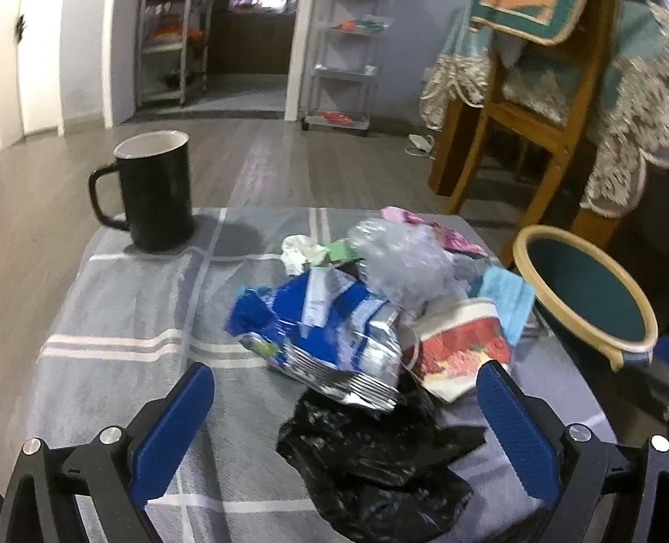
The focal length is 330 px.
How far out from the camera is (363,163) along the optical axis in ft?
4.16

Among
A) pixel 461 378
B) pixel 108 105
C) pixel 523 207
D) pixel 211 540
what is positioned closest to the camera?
pixel 211 540

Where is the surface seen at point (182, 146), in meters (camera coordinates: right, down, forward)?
(-0.152, -0.125, 0.286)

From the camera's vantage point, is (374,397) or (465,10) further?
(465,10)

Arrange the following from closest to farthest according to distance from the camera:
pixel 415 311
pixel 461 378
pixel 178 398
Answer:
pixel 178 398, pixel 461 378, pixel 415 311

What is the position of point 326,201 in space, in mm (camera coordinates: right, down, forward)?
(-24, -210, 969)

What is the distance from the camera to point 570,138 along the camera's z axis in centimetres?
48.1

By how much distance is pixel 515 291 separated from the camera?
284mm

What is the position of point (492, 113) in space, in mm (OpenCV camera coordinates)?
(419, -427, 731)

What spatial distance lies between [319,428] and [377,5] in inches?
72.54

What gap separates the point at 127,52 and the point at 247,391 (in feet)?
7.49

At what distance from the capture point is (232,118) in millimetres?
1650

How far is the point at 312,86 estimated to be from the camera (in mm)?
1557

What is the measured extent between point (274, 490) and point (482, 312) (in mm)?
204

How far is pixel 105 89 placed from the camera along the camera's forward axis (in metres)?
1.35

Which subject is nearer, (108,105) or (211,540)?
(211,540)

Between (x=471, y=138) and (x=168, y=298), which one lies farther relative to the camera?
(x=471, y=138)

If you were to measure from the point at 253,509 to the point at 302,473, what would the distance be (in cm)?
5.0

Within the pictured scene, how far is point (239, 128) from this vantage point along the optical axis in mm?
1492

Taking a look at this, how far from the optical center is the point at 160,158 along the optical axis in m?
0.27

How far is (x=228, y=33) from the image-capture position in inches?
102.67

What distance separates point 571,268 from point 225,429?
0.56 meters

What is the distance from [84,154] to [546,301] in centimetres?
180.3
